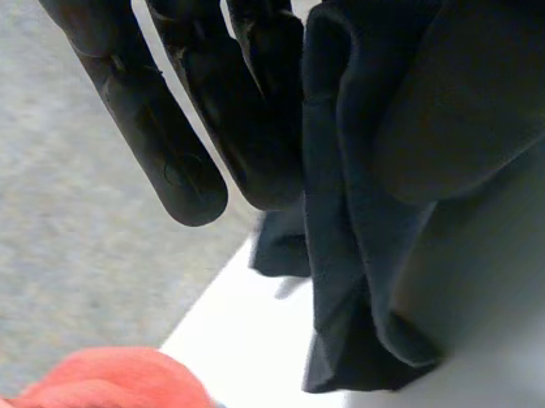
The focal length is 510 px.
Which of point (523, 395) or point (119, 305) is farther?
point (119, 305)

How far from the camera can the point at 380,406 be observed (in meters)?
0.276

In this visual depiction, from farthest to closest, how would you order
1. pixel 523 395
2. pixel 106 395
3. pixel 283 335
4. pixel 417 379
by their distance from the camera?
pixel 283 335 → pixel 106 395 → pixel 417 379 → pixel 523 395

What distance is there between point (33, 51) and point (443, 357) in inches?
22.96

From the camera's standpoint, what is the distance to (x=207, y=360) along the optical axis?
512 mm

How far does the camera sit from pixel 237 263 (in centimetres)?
66.8

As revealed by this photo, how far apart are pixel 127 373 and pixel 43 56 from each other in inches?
17.14

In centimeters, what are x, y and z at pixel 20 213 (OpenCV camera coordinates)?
(-29.0, 1.1, 62.6)

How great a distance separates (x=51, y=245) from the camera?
0.637 metres

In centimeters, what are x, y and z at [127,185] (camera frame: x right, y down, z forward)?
(-18.0, -2.2, 66.7)

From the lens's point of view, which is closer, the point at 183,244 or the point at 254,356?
the point at 254,356

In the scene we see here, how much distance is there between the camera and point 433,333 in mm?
282

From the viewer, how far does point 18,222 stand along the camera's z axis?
62.6cm

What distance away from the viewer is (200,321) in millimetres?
627

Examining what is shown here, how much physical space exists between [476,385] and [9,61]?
61.0 centimetres

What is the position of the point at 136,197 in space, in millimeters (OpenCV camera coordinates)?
(-170, -8, 670)

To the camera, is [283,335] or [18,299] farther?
[18,299]

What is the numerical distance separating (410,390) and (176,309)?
1.525 feet

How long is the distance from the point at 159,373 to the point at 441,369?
0.193m

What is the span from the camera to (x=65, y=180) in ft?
2.108

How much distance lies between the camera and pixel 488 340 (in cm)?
24.8

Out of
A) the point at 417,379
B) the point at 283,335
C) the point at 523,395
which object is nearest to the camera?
the point at 523,395

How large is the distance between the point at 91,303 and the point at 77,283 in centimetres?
3.0
